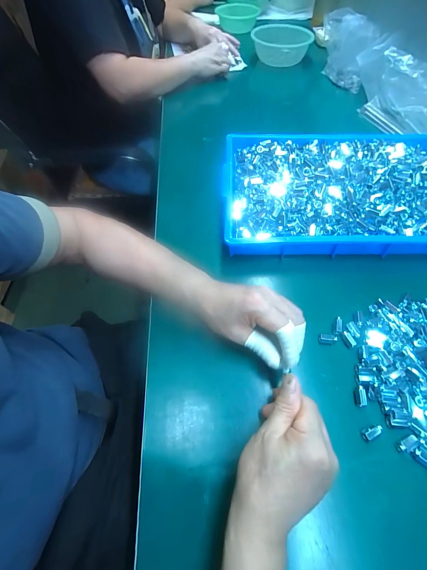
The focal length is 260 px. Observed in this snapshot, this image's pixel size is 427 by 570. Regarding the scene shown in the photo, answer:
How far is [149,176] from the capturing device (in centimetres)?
89.8

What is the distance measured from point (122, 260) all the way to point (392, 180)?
1.404 feet

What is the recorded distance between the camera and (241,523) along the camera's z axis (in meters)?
0.202

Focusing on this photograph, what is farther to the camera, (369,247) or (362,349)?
(369,247)

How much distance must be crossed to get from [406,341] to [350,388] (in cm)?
9.5

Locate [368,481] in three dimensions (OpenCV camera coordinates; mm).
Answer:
(162, 203, 253)

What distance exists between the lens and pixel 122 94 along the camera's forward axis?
2.146 ft

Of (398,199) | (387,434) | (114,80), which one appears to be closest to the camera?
(387,434)

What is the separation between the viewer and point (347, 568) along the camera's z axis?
0.223 meters

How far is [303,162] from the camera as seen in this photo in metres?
0.431

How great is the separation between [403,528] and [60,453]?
1.194 feet

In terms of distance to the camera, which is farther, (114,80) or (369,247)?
(114,80)

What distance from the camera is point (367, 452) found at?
0.265 m

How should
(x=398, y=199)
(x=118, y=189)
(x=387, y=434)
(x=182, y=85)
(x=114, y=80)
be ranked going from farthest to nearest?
1. (x=118, y=189)
2. (x=182, y=85)
3. (x=114, y=80)
4. (x=398, y=199)
5. (x=387, y=434)

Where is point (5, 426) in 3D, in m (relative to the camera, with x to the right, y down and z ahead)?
(-0.186, 0.128, 0.253)

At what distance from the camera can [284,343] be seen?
265 mm

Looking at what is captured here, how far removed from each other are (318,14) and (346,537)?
5.034 ft

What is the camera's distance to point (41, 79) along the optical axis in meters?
1.076

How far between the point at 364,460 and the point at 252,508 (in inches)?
5.62

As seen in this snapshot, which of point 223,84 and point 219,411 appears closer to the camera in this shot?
point 219,411

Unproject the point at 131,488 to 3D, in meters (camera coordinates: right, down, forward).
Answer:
(-0.111, 0.283, 0.372)

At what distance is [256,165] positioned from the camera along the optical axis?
0.454m

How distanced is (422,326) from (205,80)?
0.810m
